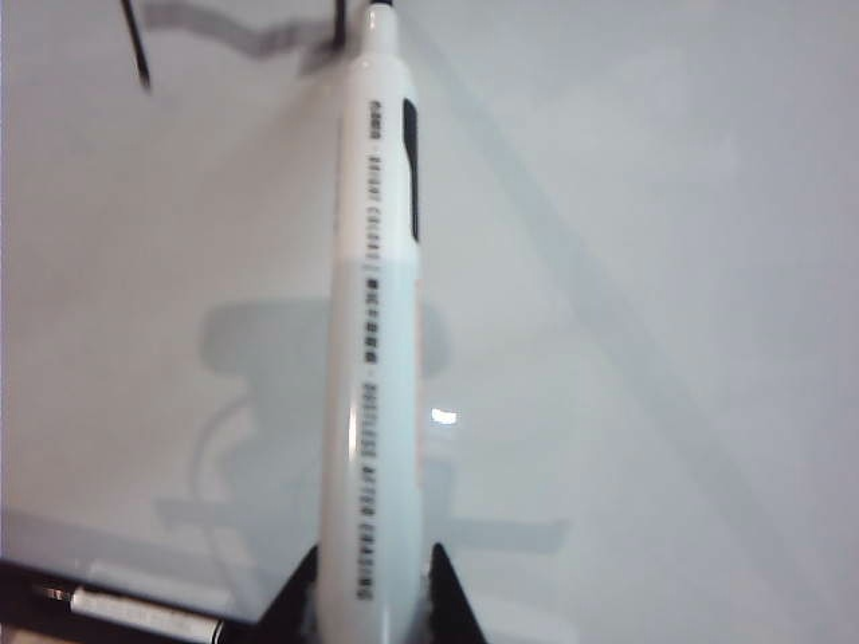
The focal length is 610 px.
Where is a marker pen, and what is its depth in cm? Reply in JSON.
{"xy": [372, 337], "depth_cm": 9.3}
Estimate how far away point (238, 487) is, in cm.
33.9
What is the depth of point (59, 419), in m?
0.355
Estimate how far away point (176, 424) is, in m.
0.346
